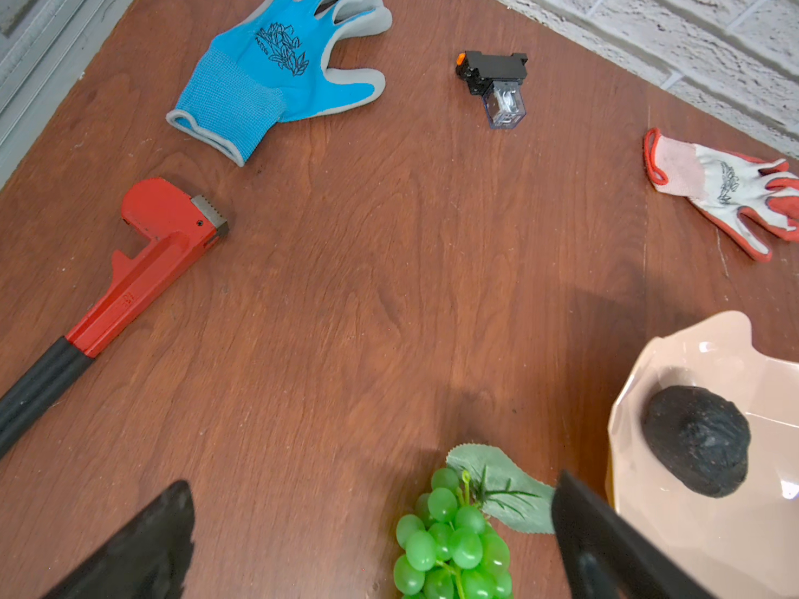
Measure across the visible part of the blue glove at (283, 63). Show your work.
True span ≈ 22.0 cm
Edge pixels: (168, 121), (389, 11)
Span in pixels = √((389 - 168)² + (121 - 11)²) = 247 px
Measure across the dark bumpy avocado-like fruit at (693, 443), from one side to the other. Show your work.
True span ≈ 6.5 cm
Edge pixels: (668, 469), (733, 404)
Span in pixels = √((733 - 668)² + (469 - 404)²) = 92 px
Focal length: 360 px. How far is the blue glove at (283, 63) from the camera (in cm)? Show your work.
Distance from the camera = focal length × true span / span in pixels = 360 × 22.0 / 247 = 32.1 cm
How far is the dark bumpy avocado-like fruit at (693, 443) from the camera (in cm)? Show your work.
Distance from the camera = focal length × true span / span in pixels = 360 × 6.5 / 92 = 25.4 cm
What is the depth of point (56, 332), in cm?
23.1
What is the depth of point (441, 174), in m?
0.338
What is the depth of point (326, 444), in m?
0.251
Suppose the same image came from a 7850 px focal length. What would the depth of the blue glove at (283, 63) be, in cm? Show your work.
Distance from the camera = focal length × true span / span in pixels = 7850 × 22.0 / 247 = 699.2 cm
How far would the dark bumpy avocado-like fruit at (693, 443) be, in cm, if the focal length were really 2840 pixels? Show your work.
Distance from the camera = focal length × true span / span in pixels = 2840 × 6.5 / 92 = 200.7 cm
